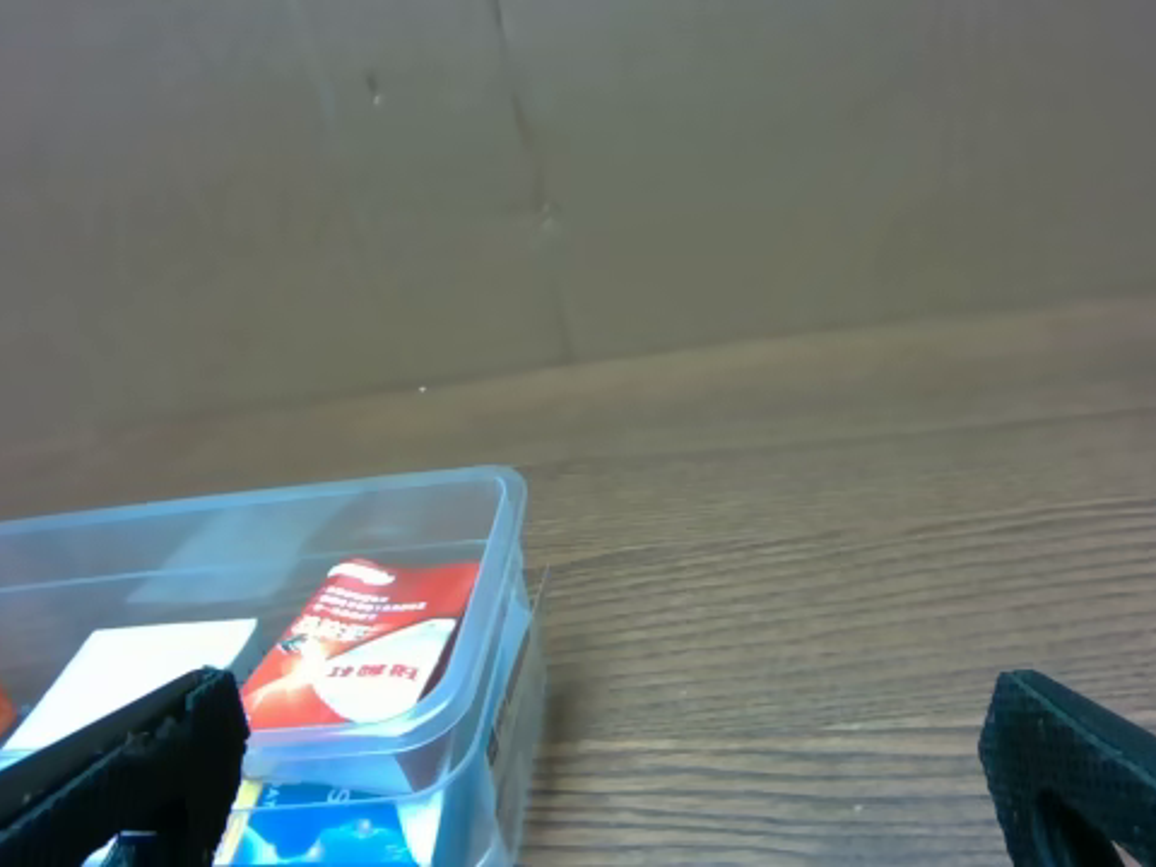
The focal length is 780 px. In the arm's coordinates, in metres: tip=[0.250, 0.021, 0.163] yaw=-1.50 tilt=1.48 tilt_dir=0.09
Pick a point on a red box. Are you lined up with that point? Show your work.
Red box: pixel (360, 639)
Going straight down, the gripper lands: below the image
Offset right in the image ≈ -0.110 m
Offset up in the image ≈ 0.144 m
Image right, in the arm's axes = (cos(yaw), sin(yaw)) = (cos(-1.50), sin(-1.50)) = (0.071, -0.997)
Image up, in the arm's axes = (-sin(yaw), cos(yaw)) = (0.997, 0.071)
Move = offset right · image right + offset up · image up = -0.110 · (0.071, -0.997) + 0.144 · (0.997, 0.071) = (0.136, 0.120) m
Goal = tip + move = (0.250, 0.021) + (0.136, 0.120) = (0.386, 0.141) m
Distance to move = √(0.136² + 0.120²) = 0.181 m
Lined up (within 0.02 m)? 0.181 ≥ 0.02, so no
